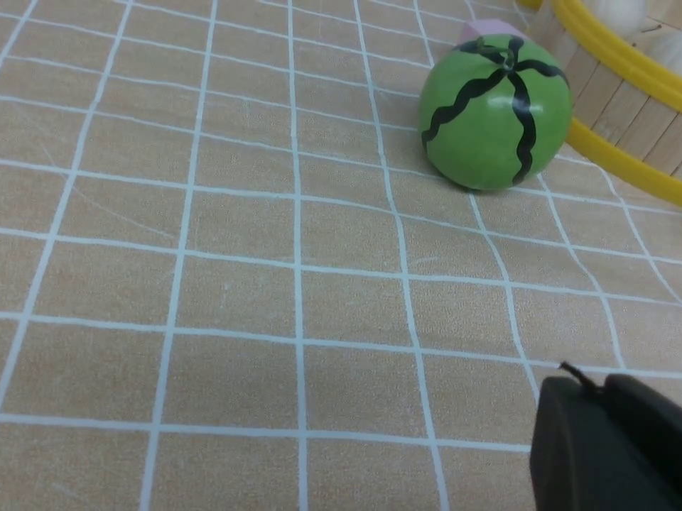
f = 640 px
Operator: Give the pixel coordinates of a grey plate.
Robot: This photo doesn't show any grey plate.
Operator: Give me the range from the camera to the watermelon. Answer in a sentence.
Robot: I'd say 0.292 metres.
Operator: Report the depth value at the spot at (451,169). Tell me briefly.
Robot: Close to 0.322 metres.
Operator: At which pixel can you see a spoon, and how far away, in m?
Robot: There isn't a spoon in this view.
